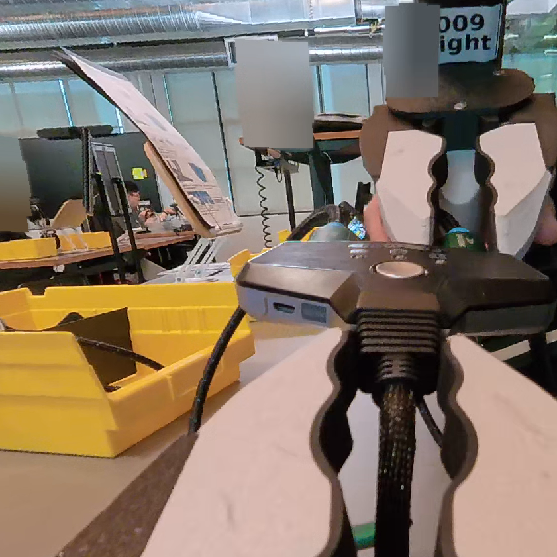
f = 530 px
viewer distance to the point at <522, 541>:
0.062 m.
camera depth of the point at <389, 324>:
0.133 m.
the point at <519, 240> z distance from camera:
0.197 m.
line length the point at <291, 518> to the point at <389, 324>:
0.070 m.
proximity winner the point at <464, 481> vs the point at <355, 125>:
The point at <464, 481>.
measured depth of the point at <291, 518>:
0.073 m.
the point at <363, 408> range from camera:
0.450 m.
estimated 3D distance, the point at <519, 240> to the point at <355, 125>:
2.924 m.
